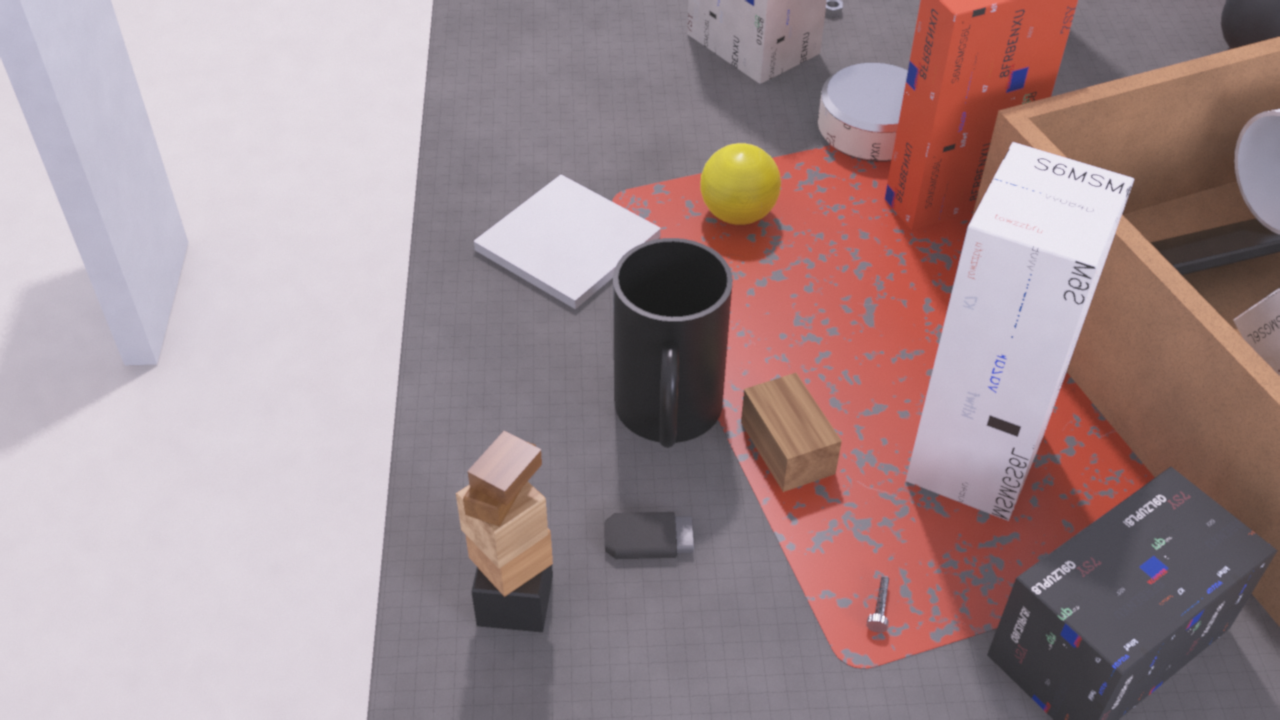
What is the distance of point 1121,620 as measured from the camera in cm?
66.4

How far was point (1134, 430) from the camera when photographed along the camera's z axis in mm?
827

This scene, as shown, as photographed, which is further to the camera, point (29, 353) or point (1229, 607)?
point (29, 353)

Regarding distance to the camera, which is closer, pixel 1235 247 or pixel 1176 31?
pixel 1235 247

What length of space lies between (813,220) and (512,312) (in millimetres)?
230

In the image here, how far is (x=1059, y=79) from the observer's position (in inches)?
43.13

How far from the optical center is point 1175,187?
98.0 cm

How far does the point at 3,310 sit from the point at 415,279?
1337 millimetres

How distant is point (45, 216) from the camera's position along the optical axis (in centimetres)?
215.5

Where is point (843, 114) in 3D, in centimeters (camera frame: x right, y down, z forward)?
(15.1, -18.2, 100.5)

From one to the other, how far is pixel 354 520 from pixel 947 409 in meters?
1.15

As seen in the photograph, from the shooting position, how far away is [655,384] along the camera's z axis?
79.8 centimetres

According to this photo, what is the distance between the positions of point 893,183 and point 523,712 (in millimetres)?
473

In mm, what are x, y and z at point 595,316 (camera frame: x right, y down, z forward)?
(-30, -29, 910)

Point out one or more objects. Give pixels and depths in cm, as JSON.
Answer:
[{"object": "mug", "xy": [670, 341], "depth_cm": 76.7}, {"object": "plug", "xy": [648, 535], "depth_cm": 77.8}]

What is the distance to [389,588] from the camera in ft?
2.51

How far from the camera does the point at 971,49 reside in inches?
34.05

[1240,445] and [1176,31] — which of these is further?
[1176,31]
